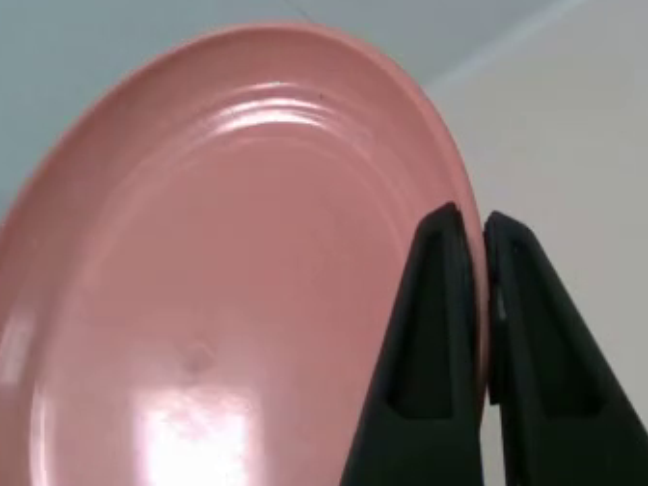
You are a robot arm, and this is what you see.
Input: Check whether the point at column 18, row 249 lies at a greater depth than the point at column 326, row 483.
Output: Yes
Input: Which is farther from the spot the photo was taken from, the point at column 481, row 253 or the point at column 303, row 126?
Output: Probably the point at column 303, row 126.
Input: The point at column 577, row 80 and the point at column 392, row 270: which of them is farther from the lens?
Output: It's the point at column 577, row 80.
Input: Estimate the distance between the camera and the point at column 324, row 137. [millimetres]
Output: Around 159 mm.
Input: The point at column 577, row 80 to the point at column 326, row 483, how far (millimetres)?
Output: Around 456 mm.
